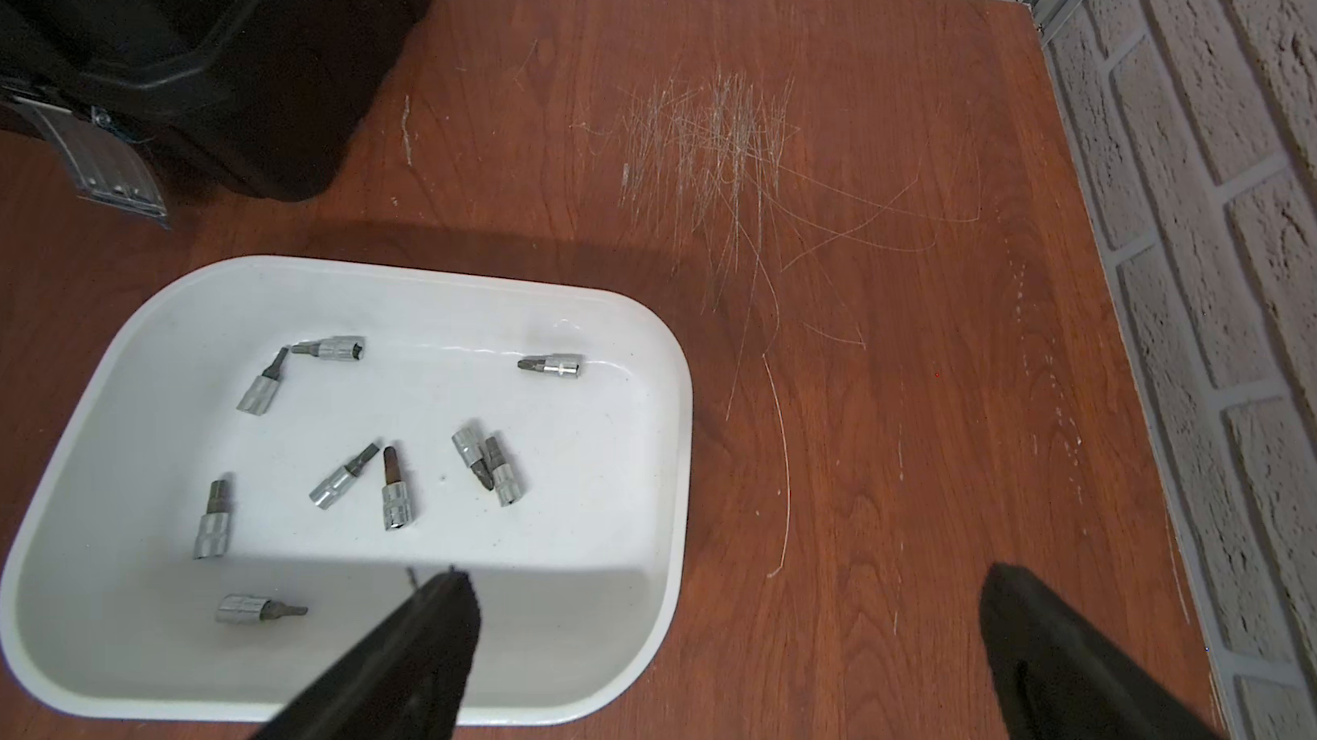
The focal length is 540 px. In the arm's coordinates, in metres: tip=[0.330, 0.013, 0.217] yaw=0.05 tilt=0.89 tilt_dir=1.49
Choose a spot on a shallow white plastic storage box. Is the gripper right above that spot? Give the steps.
Shallow white plastic storage box: pixel (113, 640)
Where the gripper would land: (682, 573)
Error right in the image ~ -0.222 m
Error up in the image ~ -0.024 m
Image right, in the arm's axes = (cos(yaw), sin(yaw)) = (cos(0.05), sin(0.05)) = (0.999, 0.050)
Image up, in the arm's axes = (-sin(yaw), cos(yaw)) = (-0.050, 0.999)
Move = error right * image right + error up * image up = -0.222 * (0.999, 0.050) + (-0.024) * (-0.050, 0.999) = (-0.221, -0.035) m
Goal = tip + move = (0.330, 0.013) + (-0.221, -0.035) = (0.109, -0.022) m
Length of the move = sqrt((-0.221)**2 + (-0.035)**2) = 0.224 m
Lined up (within 0.02 m)? 0.224 >= 0.02, so no
